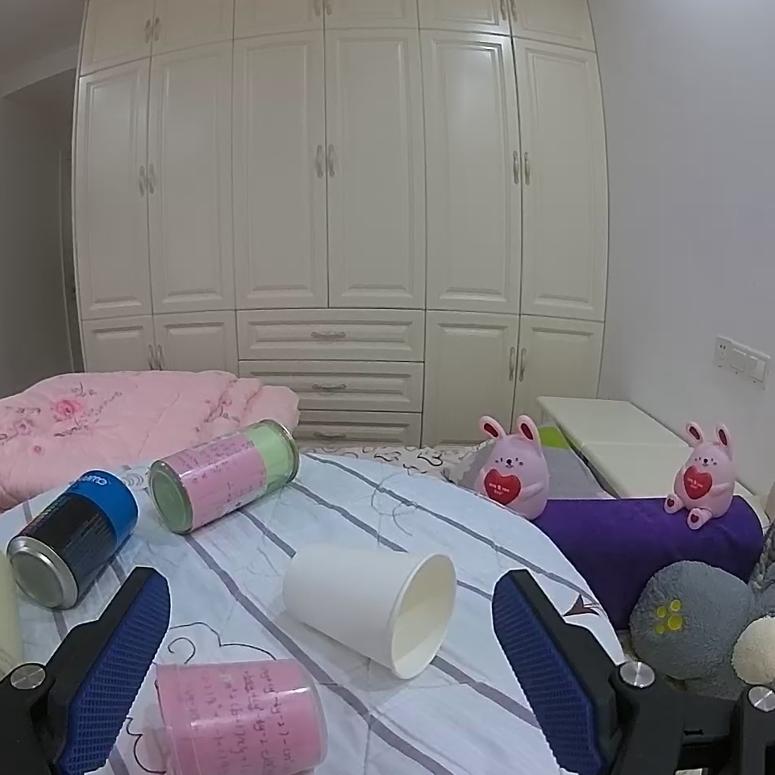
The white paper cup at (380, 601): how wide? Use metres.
0.059 m
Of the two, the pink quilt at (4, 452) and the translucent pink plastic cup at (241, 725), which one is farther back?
the pink quilt
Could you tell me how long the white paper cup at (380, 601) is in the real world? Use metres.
0.101 m
